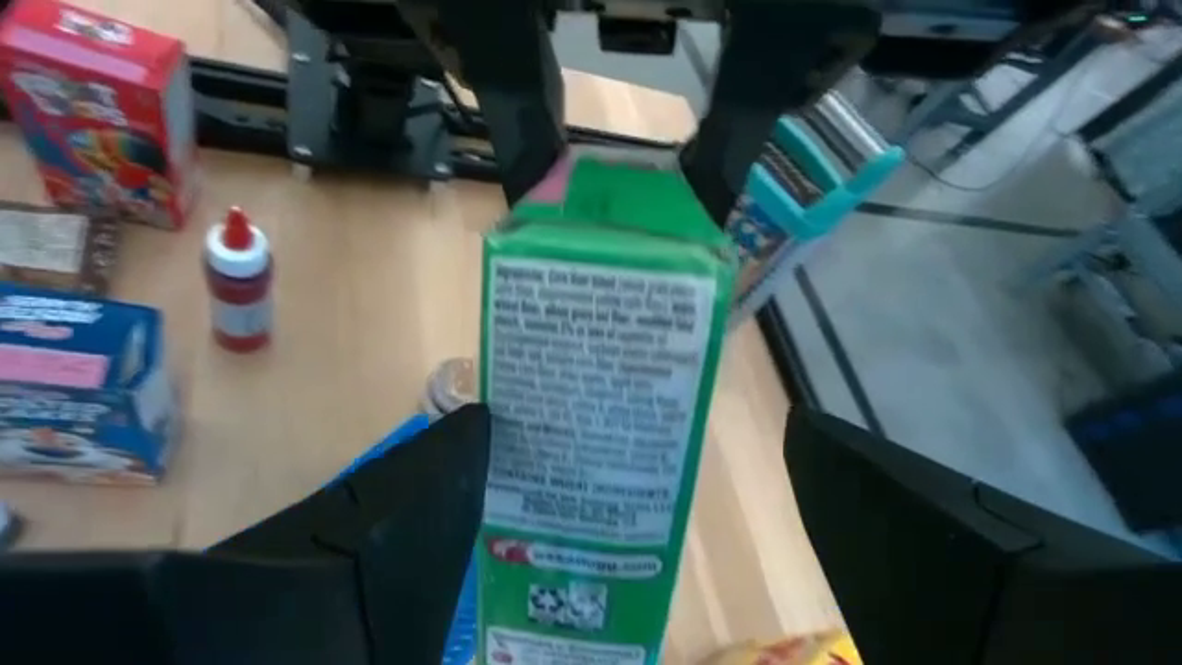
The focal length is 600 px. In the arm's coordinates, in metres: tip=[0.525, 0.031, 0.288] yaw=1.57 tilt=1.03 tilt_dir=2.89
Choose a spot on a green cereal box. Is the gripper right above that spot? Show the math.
Green cereal box: at (610, 261)
Where the gripper would land: (646, 432)
Error right in the image ~ -0.017 m
Error up in the image ~ 0.016 m
Image right, in the arm's axes = (cos(yaw), sin(yaw)) = (cos(1.57), sin(1.57)) = (0.001, 1.000)
Image up, in the arm's axes = (-sin(yaw), cos(yaw)) = (-1.000, 0.001)
Move = error right * image right + error up * image up = -0.017 * (0.001, 1.000) + 0.016 * (-1.000, 0.001) = (-0.016, -0.017) m
Target = tip + move = (0.525, 0.031) + (-0.016, -0.017) = (0.509, 0.014) m
Distance to move = sqrt((-0.016)**2 + (-0.017)**2) = 0.023 m
Lined up (within 0.02 m)? 0.023 >= 0.02, so no
